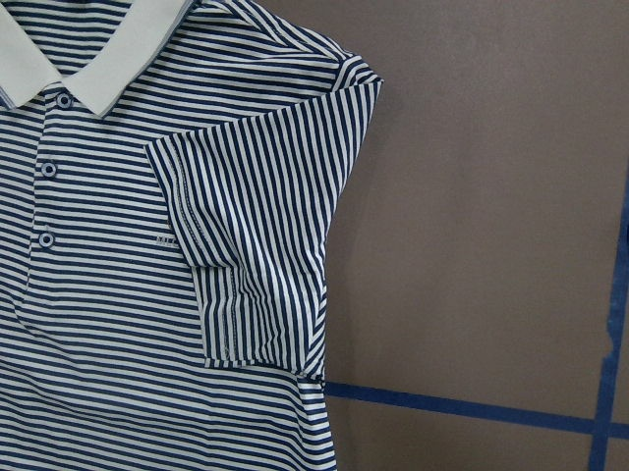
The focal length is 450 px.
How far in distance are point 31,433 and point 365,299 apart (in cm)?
25.3

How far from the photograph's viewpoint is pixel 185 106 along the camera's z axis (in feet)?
1.031

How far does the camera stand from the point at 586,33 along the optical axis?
0.949 ft

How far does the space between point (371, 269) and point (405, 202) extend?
0.163 feet

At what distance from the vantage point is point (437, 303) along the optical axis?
0.299 metres

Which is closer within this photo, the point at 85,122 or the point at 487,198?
the point at 487,198

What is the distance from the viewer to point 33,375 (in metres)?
0.319

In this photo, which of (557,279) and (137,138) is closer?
(557,279)

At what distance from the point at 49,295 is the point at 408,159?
0.266 m

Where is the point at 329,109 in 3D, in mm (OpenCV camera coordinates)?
(9, -81, 293)

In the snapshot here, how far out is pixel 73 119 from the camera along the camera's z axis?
317 millimetres

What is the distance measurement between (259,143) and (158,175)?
0.074 meters

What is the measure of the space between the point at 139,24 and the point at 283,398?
271 mm

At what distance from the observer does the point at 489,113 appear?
0.296m

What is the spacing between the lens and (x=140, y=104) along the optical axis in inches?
12.48

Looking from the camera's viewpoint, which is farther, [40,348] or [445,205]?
[40,348]

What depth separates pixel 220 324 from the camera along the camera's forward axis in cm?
30.4

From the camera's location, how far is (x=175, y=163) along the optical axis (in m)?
0.314

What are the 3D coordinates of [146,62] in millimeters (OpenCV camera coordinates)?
(-113, -116, 305)

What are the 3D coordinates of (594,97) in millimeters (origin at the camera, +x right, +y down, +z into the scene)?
(177, -87, 289)

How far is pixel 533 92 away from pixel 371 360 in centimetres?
20.4
